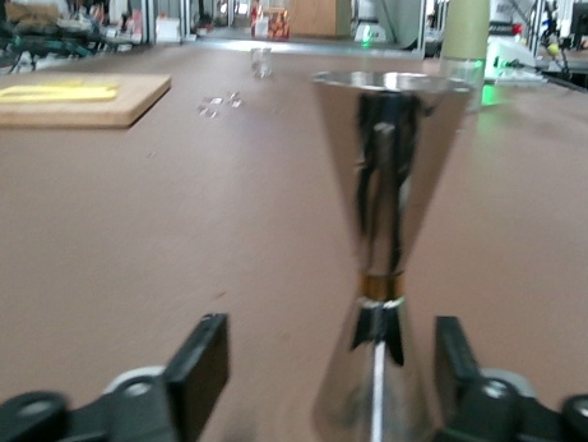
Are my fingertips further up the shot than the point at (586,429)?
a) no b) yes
b) yes
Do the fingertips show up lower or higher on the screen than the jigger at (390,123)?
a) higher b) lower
b) lower
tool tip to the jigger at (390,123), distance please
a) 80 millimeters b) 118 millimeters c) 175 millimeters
a) 80 millimeters
